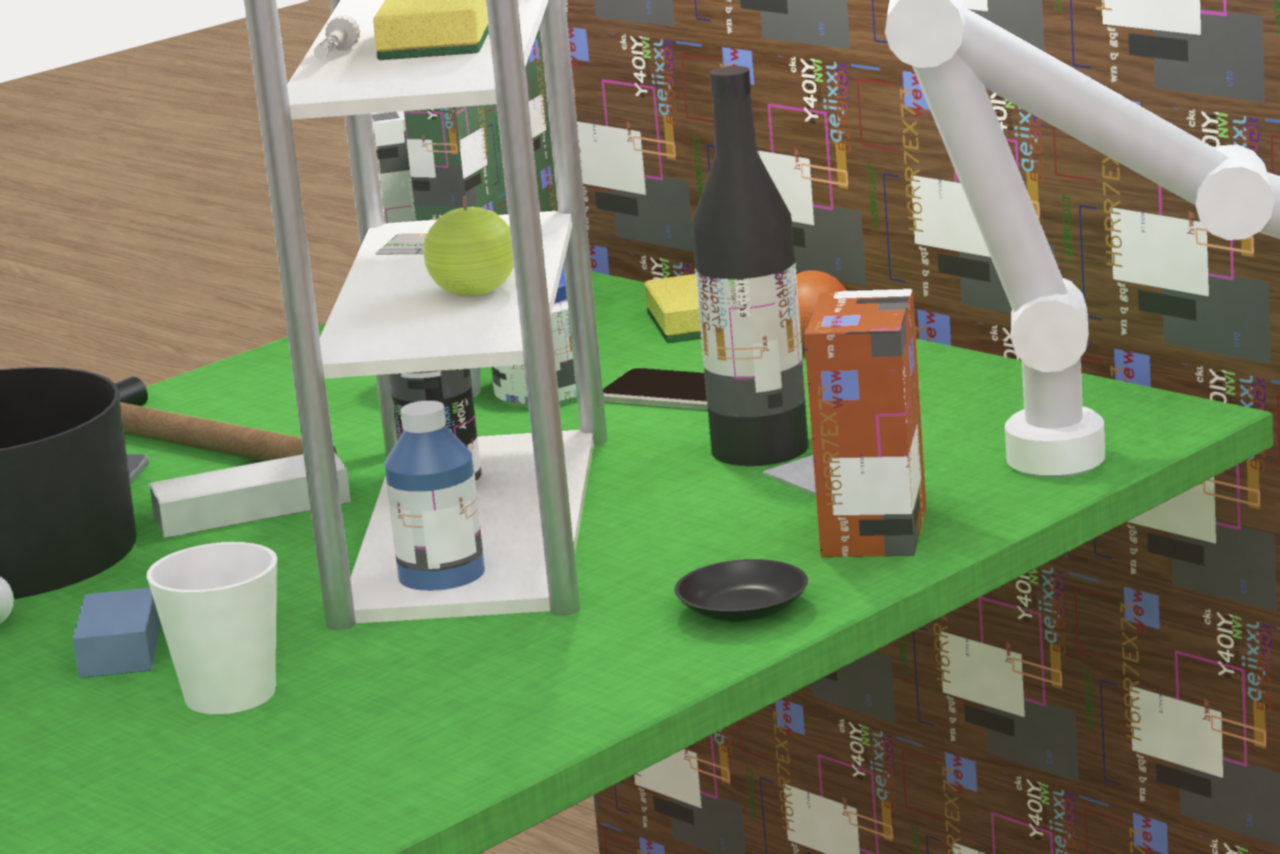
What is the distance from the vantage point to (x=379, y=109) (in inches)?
82.05

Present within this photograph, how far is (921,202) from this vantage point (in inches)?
106.07

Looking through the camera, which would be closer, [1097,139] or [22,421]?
[1097,139]

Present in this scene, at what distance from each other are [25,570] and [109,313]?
3317 millimetres

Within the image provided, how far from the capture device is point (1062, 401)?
234.6 cm

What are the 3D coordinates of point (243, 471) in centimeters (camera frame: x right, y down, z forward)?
(-30.4, 3.4, 243.8)

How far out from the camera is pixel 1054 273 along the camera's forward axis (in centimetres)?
232.3

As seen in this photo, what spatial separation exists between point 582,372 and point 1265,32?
584 millimetres

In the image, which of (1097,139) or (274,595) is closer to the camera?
(274,595)

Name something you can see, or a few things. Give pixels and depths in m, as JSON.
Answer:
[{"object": "bowl", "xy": [741, 589], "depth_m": 2.194}, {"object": "bottle", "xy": [433, 503], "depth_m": 2.204}]

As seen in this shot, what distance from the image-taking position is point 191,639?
205.9 cm

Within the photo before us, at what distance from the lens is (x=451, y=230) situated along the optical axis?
7.331 feet

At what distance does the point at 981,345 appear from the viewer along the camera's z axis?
2.694 m

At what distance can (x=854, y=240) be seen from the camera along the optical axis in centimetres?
276.4

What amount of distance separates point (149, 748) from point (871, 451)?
540 millimetres

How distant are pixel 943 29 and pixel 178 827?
79.0 cm

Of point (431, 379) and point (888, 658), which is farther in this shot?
point (888, 658)

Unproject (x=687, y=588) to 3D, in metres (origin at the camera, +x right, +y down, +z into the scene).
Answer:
(0.033, 0.111, 2.181)
